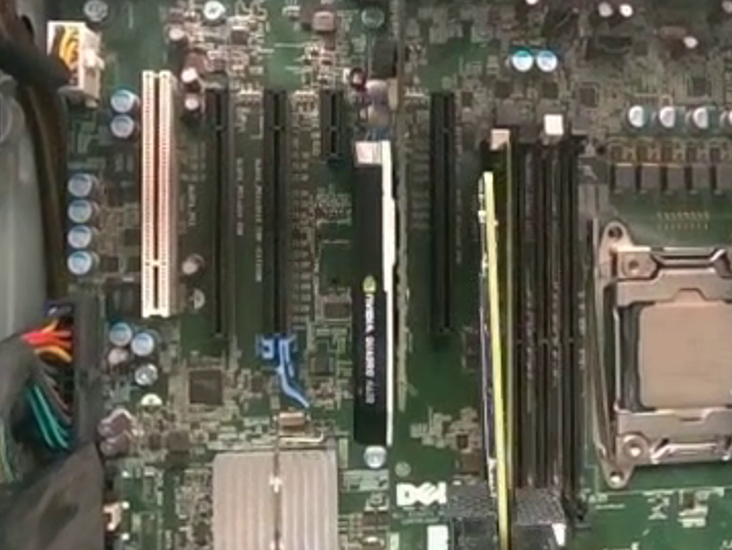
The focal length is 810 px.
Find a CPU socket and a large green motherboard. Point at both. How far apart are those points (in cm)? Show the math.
CPU socket: at (685, 364), depth ≈ 31.1 cm
Large green motherboard: at (203, 407), depth ≈ 29.4 cm
Gap in the image plane ≈ 18.1 cm
Depth gap = 31.1 − 29.4 = 1.7 cm
Straight-line distance = √(gap in the image plane² + depth gap²) = √(18.1² + 1.7²) = 18.2 cm
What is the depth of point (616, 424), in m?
0.309
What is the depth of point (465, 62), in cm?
31.0
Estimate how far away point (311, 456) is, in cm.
29.0
